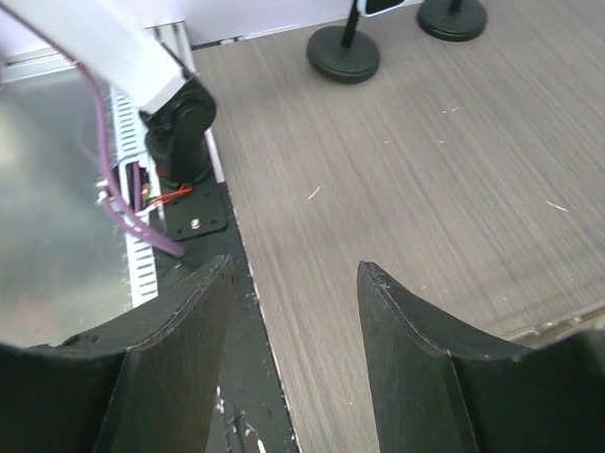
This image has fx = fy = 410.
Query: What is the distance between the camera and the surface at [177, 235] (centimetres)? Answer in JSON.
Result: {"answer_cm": 46.4}
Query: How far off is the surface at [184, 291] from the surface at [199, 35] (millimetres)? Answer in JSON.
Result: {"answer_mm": 703}
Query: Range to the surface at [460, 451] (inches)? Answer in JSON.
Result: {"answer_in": 2.4}
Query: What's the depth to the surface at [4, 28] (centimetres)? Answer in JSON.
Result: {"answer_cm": 58.4}
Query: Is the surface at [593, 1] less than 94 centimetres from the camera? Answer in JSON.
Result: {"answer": true}
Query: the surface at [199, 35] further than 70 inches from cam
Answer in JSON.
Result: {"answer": false}
